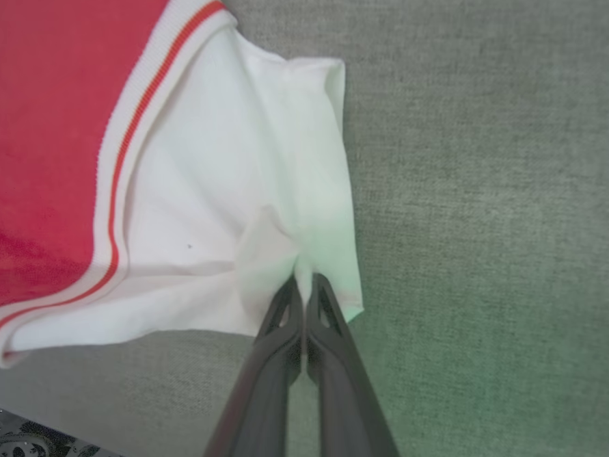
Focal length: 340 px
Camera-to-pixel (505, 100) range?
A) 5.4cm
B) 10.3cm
B)
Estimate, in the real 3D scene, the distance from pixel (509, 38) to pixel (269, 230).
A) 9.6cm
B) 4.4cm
A)
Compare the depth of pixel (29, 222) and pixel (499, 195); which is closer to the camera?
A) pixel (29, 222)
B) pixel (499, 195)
B)
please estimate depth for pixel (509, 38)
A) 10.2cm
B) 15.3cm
A)
